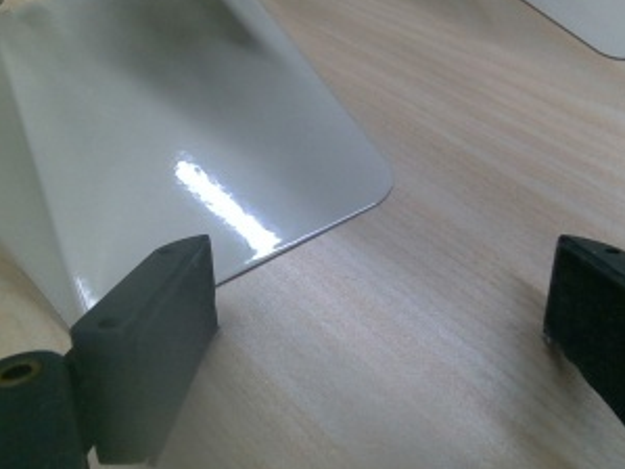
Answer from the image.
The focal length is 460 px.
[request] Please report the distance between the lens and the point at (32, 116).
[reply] It's about 14.2 centimetres away.
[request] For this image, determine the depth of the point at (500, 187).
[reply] Close to 11.9 centimetres.
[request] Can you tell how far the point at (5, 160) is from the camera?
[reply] Roughly 13.3 centimetres.
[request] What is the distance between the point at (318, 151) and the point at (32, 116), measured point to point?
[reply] Just about 8.8 centimetres.
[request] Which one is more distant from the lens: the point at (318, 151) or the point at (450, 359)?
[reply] The point at (318, 151) is more distant.
